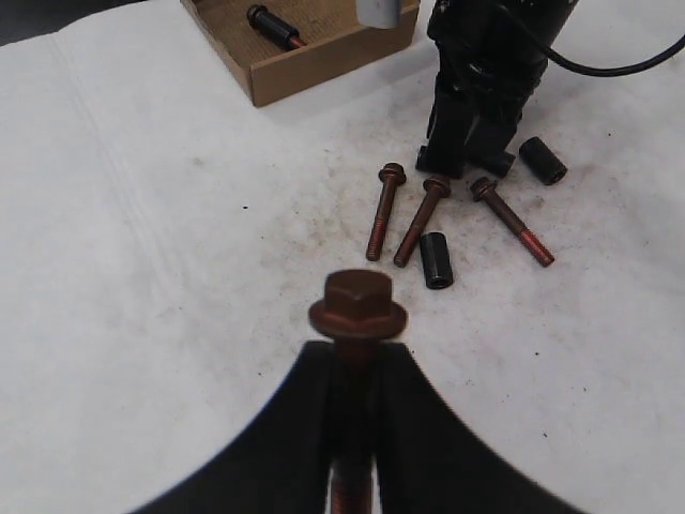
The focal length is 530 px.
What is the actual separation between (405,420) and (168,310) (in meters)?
0.270

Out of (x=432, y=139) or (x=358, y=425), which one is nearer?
(x=358, y=425)

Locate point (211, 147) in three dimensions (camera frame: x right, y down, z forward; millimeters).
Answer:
(-99, -65, 396)

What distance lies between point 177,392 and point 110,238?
0.117 m

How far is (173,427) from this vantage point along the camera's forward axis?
0.291m

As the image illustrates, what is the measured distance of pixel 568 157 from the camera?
403 mm

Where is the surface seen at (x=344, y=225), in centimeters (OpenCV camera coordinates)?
(0.0, -0.6, 36.4)

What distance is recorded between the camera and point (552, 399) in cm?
30.7

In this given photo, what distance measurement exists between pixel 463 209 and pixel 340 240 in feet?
0.300

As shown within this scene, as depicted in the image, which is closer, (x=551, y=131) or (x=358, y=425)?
(x=358, y=425)

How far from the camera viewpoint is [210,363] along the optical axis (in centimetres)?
31.0

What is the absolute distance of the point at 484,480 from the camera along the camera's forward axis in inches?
2.65

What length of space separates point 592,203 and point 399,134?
0.487 ft

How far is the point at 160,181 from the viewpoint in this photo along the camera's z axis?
37.8 cm

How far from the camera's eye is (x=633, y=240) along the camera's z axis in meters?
0.365

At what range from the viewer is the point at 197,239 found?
1.160 feet

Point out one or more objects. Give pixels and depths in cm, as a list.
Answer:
- spare black sleeve (437, 261): 33.6 cm

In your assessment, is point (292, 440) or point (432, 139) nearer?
point (292, 440)
